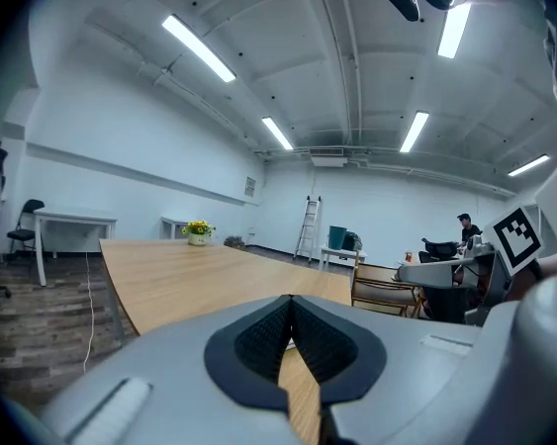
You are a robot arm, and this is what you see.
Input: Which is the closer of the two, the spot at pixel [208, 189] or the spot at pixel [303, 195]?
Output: The spot at pixel [208, 189]
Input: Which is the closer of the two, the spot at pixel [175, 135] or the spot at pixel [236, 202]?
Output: The spot at pixel [175, 135]
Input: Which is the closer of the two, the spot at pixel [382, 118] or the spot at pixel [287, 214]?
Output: The spot at pixel [382, 118]
